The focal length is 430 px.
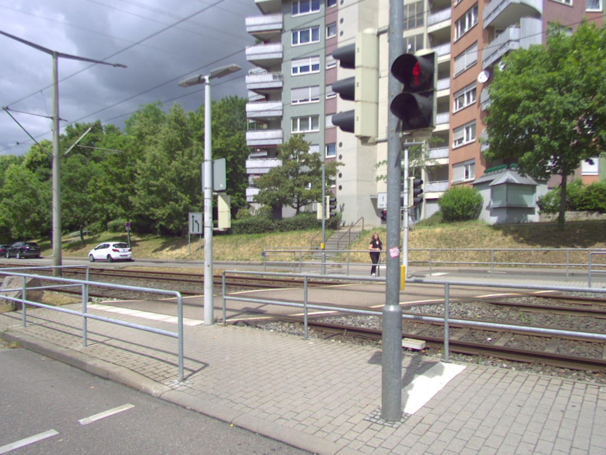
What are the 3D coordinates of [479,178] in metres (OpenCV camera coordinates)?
(12.36, -3.34, 30.00)

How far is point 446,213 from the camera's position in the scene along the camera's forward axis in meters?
30.0

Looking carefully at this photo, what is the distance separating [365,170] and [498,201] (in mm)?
14416

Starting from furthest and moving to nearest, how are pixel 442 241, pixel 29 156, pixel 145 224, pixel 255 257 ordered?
pixel 29 156 → pixel 145 224 → pixel 255 257 → pixel 442 241

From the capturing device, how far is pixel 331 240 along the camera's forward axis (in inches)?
1052

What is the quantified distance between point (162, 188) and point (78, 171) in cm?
1613

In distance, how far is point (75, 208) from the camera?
44.3 metres

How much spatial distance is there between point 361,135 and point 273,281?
1148 centimetres

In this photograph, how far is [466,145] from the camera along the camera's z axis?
32.4 meters

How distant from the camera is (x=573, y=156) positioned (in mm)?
16669

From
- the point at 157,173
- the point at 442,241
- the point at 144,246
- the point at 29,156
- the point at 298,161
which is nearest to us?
the point at 442,241

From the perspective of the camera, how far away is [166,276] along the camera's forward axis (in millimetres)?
18242

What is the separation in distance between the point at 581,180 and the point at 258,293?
2392 centimetres

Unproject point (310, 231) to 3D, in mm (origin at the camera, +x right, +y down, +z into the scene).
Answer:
(485, 290, 28658)

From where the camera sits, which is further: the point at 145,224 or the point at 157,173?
the point at 145,224

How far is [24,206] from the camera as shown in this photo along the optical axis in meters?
47.1

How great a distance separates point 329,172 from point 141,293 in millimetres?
25373

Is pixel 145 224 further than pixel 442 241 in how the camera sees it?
Yes

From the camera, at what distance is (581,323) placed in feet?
23.2

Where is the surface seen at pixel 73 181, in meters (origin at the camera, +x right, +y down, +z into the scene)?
(-23.54, -4.57, 43.39)

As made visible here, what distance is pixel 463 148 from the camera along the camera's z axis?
3289 centimetres

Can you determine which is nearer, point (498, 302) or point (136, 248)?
point (498, 302)

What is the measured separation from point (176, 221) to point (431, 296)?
2724 centimetres
